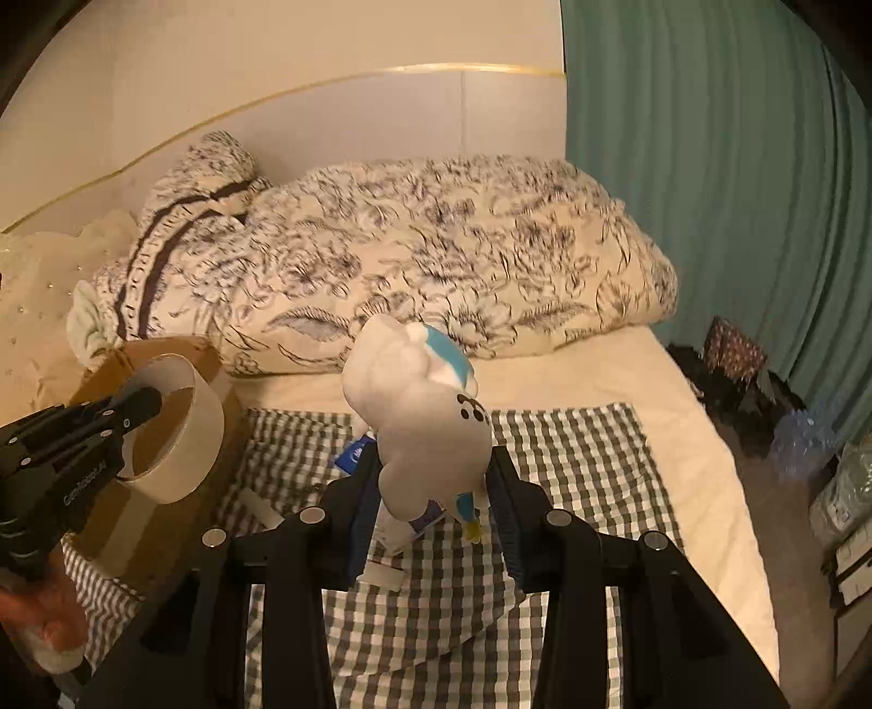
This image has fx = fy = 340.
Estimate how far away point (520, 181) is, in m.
0.57
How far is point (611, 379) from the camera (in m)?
0.44
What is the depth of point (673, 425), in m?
0.35
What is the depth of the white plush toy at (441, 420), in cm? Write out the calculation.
Physical size ≈ 3.5 cm
Opposite edges: (377, 443), (482, 406)
Apparent size = √((482 − 377)² + (443 − 406)²) = 111 px
Depth = focal length × physical size ÷ apparent size = 340 × 3.5 ÷ 111 = 10.7 cm
